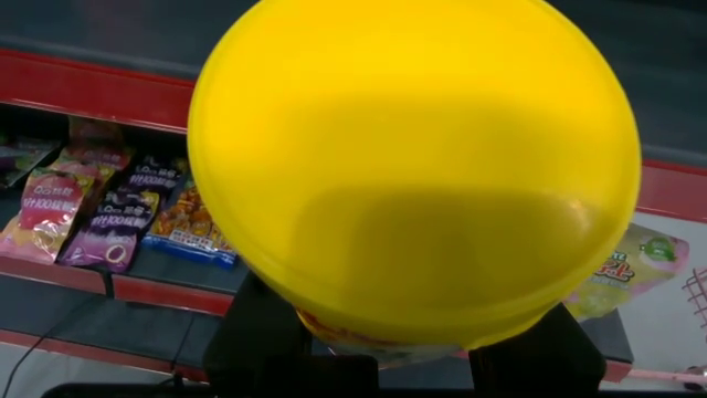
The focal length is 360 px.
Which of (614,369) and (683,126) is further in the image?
(614,369)

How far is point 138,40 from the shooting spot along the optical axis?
0.945 ft

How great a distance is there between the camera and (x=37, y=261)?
60.7 centimetres

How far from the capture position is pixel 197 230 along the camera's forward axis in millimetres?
622

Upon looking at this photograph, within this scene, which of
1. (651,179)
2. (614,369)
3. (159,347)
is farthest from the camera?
(159,347)

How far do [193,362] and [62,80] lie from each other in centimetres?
79.1

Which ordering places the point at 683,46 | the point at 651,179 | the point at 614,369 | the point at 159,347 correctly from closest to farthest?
the point at 651,179
the point at 683,46
the point at 614,369
the point at 159,347

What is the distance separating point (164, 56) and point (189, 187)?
442 mm

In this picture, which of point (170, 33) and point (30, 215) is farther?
point (30, 215)

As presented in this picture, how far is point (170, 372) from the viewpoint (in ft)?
2.896

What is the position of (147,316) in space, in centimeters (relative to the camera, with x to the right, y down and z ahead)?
(-52.1, 29.2, 93.0)

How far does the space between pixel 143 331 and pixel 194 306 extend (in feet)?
1.393

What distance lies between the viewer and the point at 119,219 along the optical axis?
645mm

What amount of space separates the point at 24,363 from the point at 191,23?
3.393 ft

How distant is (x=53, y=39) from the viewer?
0.914ft

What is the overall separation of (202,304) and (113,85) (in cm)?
42.9

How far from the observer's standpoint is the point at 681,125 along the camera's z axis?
275mm

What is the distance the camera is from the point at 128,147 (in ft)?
2.458

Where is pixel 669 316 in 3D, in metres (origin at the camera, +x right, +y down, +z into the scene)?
(0.930, 0.335, 1.074)

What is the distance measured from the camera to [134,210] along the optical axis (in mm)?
658

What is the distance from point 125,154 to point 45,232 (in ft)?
0.649

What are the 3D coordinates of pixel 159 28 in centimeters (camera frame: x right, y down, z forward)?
(-16.1, -14.5, 30.4)

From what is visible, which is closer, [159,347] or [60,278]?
[60,278]
